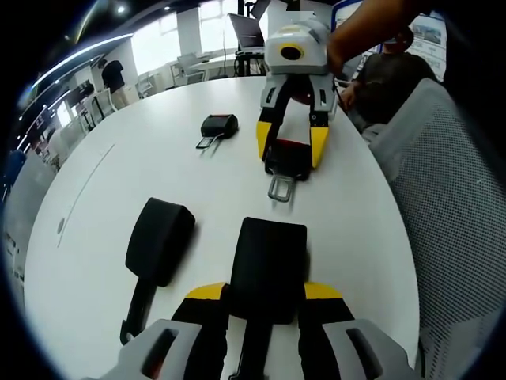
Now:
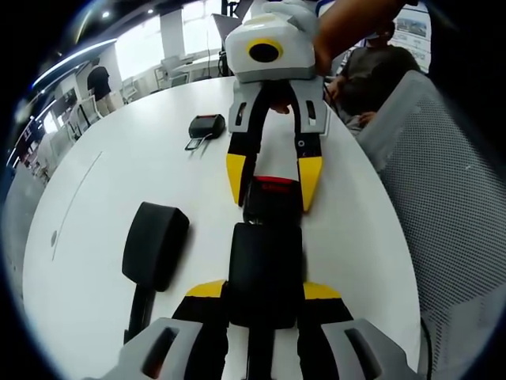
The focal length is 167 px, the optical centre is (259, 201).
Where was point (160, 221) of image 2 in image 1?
[166, 218]
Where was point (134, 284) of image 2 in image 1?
[136, 277]
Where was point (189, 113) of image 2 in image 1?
[203, 112]
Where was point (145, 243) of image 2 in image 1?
[150, 238]
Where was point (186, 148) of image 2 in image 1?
[197, 146]
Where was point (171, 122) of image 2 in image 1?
[184, 119]
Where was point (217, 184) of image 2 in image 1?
[226, 184]
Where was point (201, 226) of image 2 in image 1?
[207, 224]
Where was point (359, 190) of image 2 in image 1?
[368, 199]
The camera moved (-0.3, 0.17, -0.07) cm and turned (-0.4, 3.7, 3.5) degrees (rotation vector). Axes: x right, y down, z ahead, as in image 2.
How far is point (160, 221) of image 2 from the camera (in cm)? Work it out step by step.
Same point in image 1: (166, 218)
Lens distortion: too large to triangulate
Depth ≈ 12.0 cm
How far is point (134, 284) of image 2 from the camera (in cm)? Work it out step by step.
Same point in image 1: (136, 277)
Lens distortion: too large to triangulate
Depth ≈ 11.3 cm
